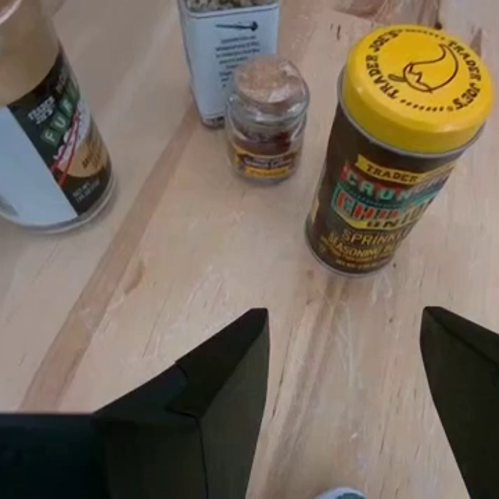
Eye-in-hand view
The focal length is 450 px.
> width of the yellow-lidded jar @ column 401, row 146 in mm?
roughly 44 mm
